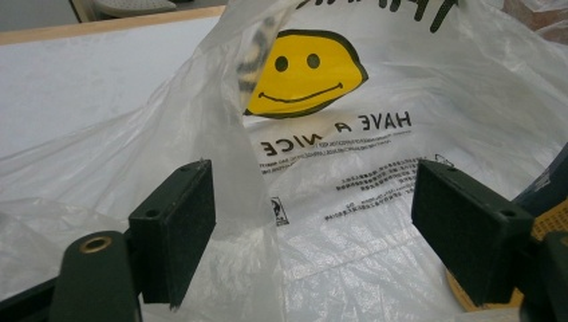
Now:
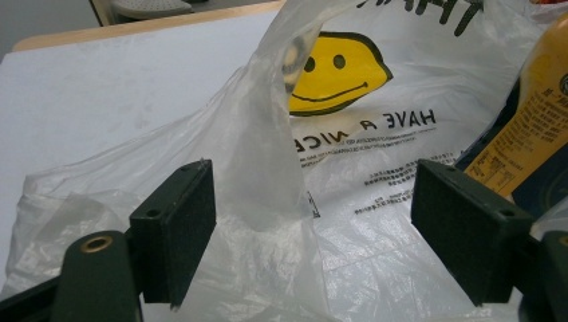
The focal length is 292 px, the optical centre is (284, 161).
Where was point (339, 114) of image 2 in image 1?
[313, 116]
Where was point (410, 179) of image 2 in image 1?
[383, 183]
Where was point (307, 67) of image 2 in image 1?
[279, 67]
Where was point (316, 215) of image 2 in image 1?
[285, 222]
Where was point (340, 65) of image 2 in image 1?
[315, 64]
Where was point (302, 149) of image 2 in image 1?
[273, 153]
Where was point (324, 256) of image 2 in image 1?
[291, 266]
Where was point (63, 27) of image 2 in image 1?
[41, 24]
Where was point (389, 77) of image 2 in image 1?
[364, 77]
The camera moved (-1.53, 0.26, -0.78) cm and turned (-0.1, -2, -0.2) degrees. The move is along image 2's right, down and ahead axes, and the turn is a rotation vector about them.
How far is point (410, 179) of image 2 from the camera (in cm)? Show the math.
Same point in image 1: (383, 183)
Lens distortion: small
With the camera's turn undone = (383, 183) rotated by (0.1, 2, 0.2) degrees = (394, 183)
Parallax in x = 394 − 410 = -16 px
Pixels from centre = 394 − 284 = 110 px
Depth = (focal length × move right − pixels from centre × move ahead) / parallax = (292 × (-1.53) − 110 × (-0.78)) / (-16) = (-446.76 − (-85.8)) / (-16) = -360.96 / (-16) = 22.6 cm
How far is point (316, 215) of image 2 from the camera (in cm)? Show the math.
Same point in image 1: (285, 222)
Lens distortion: small
With the camera's turn undone = (285, 222) rotated by (0.1, 2, 0.2) degrees = (295, 222)
Parallax in x = 295 − 316 = -21 px
Pixels from centre = 295 − 284 = 11 px
Depth = (focal length × move right − pixels from centre × move ahead) / parallax = (292 × (-1.53) − 11 × (-0.78)) / (-21) = (-446.76 − (-8.58)) / (-21) = -438.18 / (-21) = 20.9 cm
